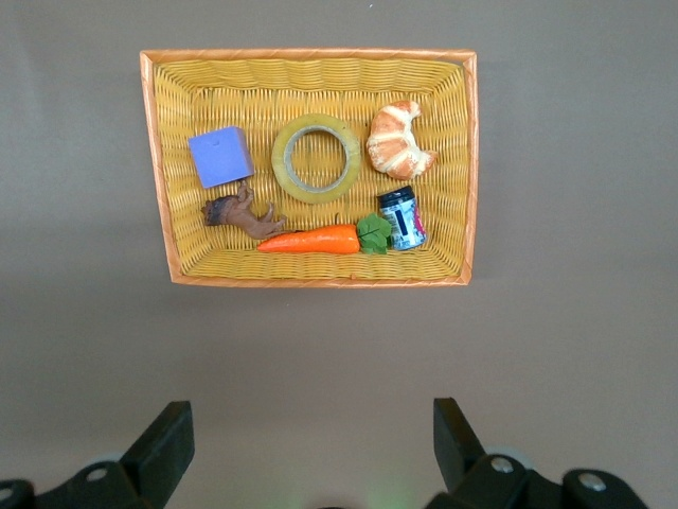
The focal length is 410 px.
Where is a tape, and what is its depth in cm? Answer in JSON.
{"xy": [311, 122], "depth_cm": 51.6}
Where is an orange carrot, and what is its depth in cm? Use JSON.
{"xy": [337, 239], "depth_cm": 54.6}
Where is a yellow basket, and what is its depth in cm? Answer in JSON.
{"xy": [198, 90], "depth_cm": 51.8}
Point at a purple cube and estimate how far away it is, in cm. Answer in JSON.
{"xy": [222, 158], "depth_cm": 49.1}
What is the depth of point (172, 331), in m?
0.598
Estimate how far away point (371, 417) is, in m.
0.629
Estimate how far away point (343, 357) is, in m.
0.608
